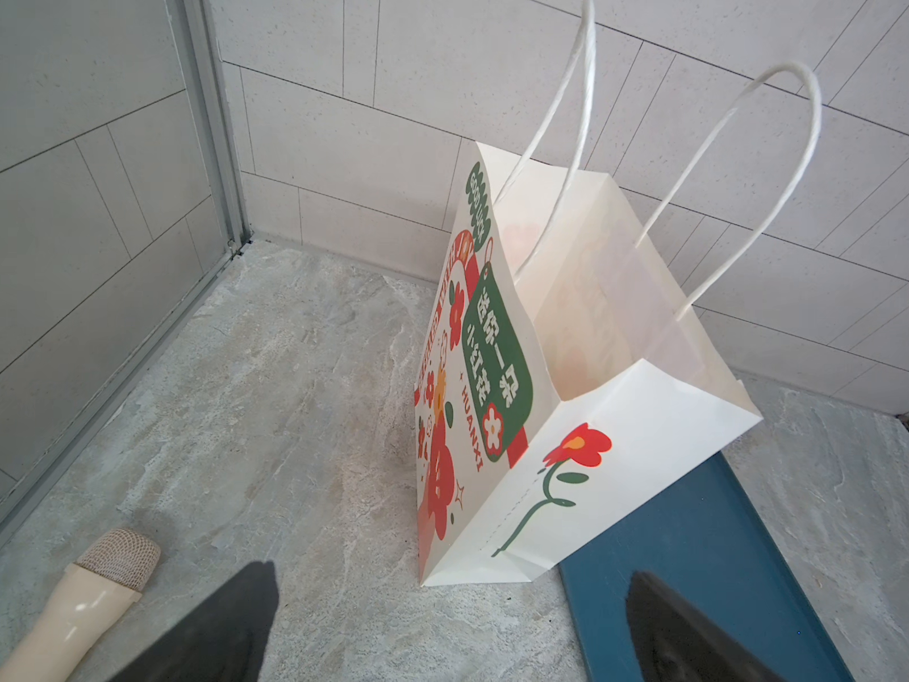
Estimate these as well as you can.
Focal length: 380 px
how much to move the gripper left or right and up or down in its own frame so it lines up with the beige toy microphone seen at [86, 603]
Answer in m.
0.253 meters left, then 0.170 meters down
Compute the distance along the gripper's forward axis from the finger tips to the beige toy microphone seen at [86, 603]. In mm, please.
109 millimeters
